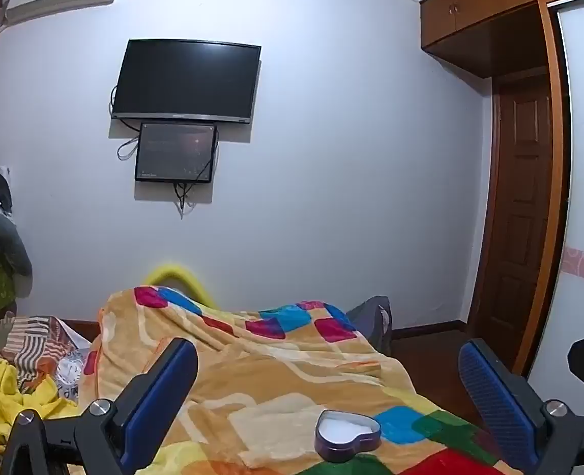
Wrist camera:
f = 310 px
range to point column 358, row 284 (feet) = 6.1
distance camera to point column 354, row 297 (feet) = 6.1
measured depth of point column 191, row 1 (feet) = 4.4
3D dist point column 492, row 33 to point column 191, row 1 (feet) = 5.6
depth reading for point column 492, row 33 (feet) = 4.1
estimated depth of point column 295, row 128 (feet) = 5.3
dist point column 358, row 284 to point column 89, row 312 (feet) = 5.3
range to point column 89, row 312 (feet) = 4.7
